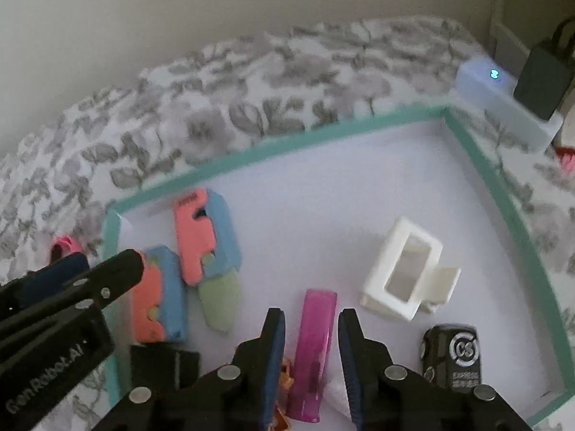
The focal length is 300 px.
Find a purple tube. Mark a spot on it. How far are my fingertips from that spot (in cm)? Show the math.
Where the fingertips would meet: pixel (310, 320), depth ~ 12.9 cm
Purple tube: pixel (315, 337), depth ~ 16.4 cm
Ahead = object depth - fingertip depth = 16.4 - 12.9 = 3.5 cm
Right of the fingertips ~ 0.3 cm
Down from the fingertips ~ 2.0 cm
Total distance = sqrt(ahead**2 + right**2 + down**2) = sqrt(3.5**2 + 0.3**2 + 2.0**2) = 4.0 cm
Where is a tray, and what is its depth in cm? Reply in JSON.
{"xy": [315, 201], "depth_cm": 21.0}
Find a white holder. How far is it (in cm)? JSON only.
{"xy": [432, 290], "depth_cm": 14.9}
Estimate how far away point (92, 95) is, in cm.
37.4
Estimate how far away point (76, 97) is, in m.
0.393
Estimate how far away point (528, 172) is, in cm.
20.0
